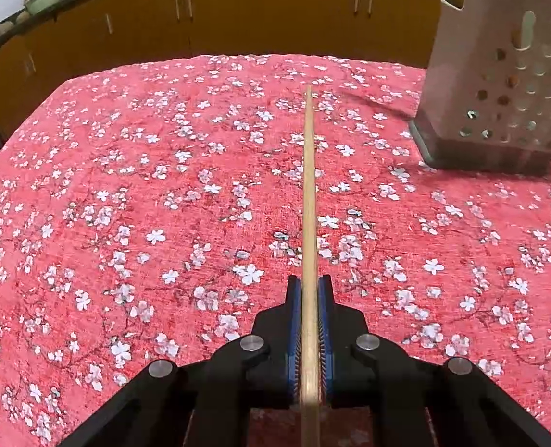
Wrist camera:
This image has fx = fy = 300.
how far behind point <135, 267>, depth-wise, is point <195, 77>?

~123 mm

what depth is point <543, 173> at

~170 mm

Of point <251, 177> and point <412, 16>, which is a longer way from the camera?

point <412, 16>

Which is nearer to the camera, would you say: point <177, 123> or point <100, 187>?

point <100, 187>

